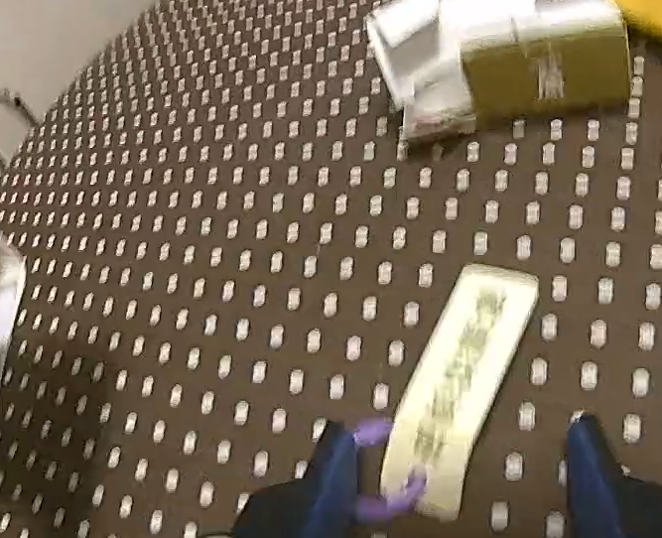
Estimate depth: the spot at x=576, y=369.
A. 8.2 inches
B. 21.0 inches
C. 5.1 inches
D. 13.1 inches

C

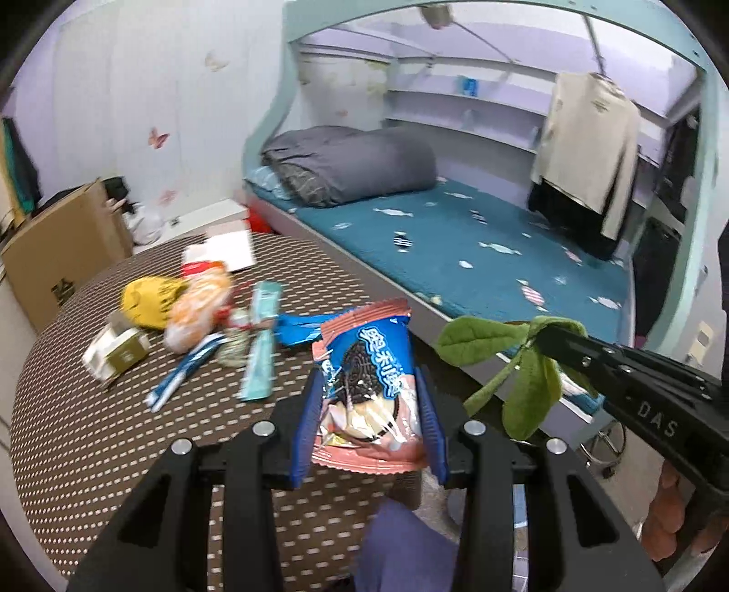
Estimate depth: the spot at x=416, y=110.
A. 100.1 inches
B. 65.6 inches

B

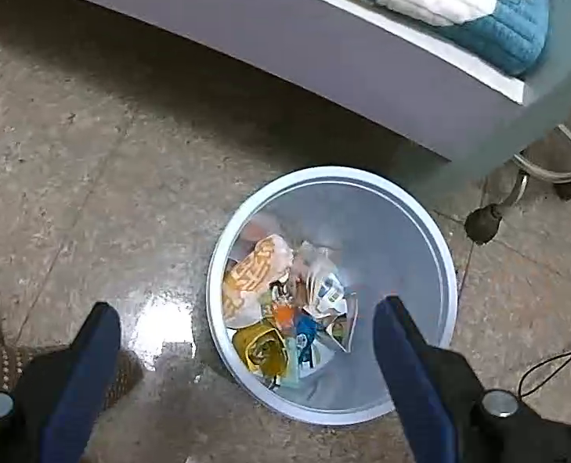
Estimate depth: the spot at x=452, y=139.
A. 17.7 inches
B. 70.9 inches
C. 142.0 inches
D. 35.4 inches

A

